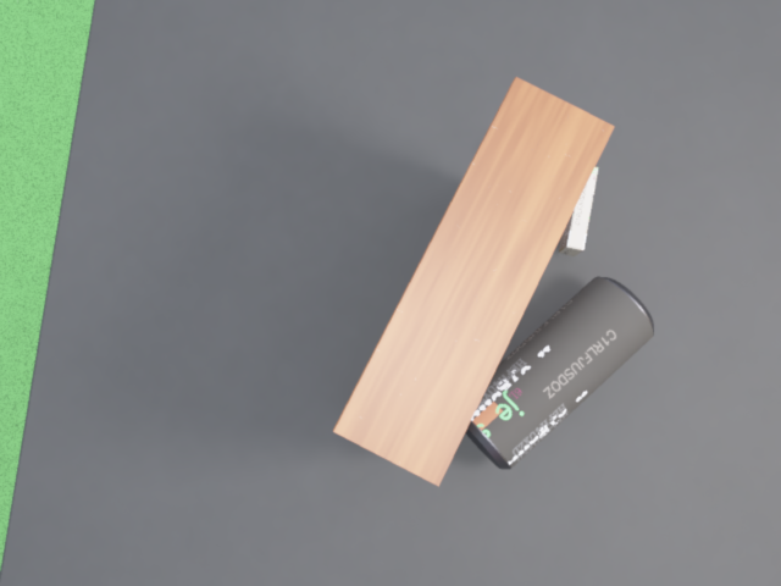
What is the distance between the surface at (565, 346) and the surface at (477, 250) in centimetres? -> 15.2
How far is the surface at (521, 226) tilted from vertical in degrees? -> 90
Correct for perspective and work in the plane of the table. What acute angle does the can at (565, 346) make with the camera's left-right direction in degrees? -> 41
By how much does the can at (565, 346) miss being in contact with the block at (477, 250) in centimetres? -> 0.7
